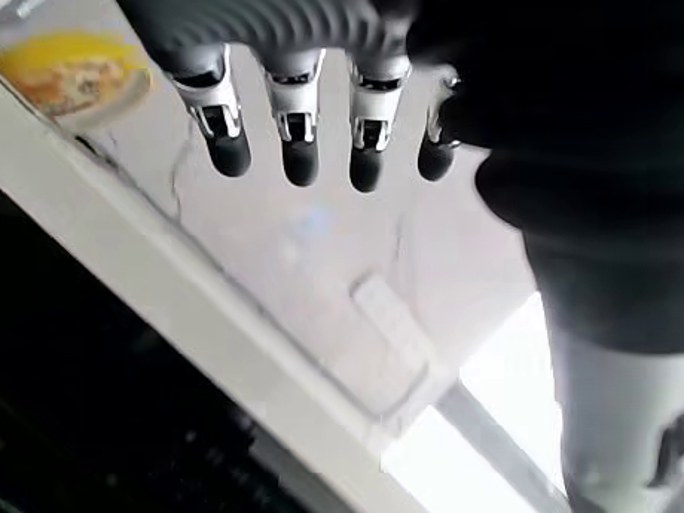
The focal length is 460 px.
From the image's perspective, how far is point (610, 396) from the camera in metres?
0.083

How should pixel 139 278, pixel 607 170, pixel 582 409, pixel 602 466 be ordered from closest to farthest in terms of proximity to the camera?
pixel 607 170 → pixel 582 409 → pixel 602 466 → pixel 139 278

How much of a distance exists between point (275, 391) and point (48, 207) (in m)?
0.182

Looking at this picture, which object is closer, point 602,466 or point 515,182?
point 515,182

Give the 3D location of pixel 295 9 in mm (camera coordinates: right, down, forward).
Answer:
(-6, -35, 68)

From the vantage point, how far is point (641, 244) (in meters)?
0.060

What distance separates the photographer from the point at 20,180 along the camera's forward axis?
0.964 ft

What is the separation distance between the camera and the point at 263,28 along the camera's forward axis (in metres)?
0.074

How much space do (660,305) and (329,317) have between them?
2.543ft

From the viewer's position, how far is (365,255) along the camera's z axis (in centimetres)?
82.4

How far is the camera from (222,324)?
0.315 meters

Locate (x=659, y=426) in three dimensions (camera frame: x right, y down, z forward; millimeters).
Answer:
(84, 45, 116)

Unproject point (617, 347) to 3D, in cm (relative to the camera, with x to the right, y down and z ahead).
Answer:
(4.6, 1.5, 7.4)

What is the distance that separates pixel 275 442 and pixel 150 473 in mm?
93

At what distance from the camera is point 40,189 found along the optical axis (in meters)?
0.295

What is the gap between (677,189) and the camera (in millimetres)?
55

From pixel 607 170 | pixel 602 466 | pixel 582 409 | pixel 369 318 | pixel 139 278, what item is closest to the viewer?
pixel 607 170

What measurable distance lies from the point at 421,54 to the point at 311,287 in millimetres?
762

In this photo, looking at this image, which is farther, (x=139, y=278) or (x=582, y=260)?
(x=139, y=278)

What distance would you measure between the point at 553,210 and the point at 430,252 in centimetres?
78.1

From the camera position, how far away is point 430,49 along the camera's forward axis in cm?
6.4

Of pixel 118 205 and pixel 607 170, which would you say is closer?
pixel 607 170
